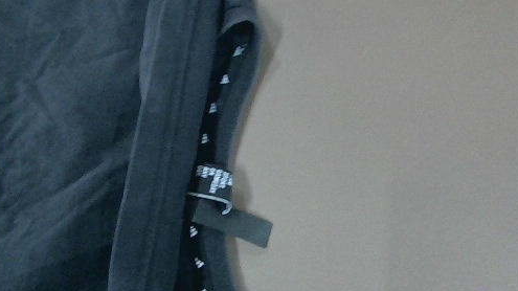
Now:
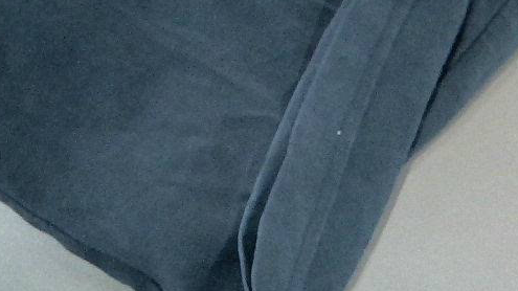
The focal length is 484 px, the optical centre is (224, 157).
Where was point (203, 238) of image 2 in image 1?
out of view
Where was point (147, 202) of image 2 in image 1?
out of view
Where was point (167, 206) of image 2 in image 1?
out of view
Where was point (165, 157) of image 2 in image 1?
out of view
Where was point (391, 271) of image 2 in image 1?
out of view
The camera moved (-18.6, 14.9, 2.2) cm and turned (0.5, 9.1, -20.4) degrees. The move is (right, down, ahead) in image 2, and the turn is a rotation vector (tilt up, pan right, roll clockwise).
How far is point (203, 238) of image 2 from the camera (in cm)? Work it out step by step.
Match in image 1: out of view, so can't triangulate
Estimated depth: about 19.8 cm
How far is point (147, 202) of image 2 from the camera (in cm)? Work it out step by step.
Match in image 1: out of view, so can't triangulate
Estimated depth: about 20.7 cm
